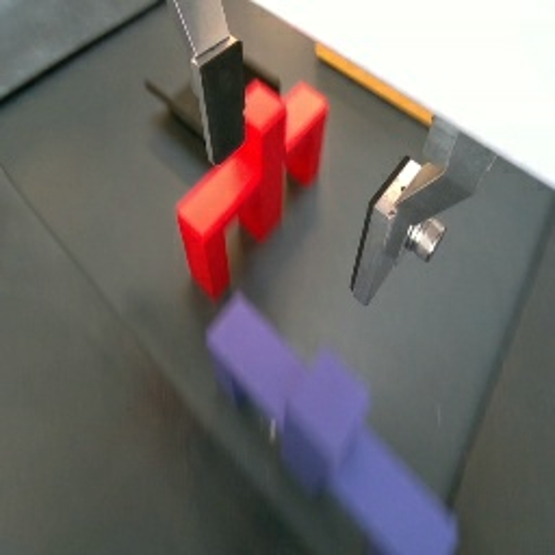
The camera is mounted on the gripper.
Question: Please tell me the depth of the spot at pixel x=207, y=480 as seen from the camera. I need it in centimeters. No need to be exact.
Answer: 21 centimeters

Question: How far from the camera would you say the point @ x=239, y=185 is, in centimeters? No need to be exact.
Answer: 26 centimeters

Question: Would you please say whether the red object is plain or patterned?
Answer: The red object looks plain, with no visible pattern.

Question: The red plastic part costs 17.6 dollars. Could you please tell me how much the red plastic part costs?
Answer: The red plastic part costs 17.6 dollars.

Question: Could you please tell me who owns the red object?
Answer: I'm sorry, but I can't tell who owns the red object from the photo.

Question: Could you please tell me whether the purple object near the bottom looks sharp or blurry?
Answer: The purple object looks blurry.

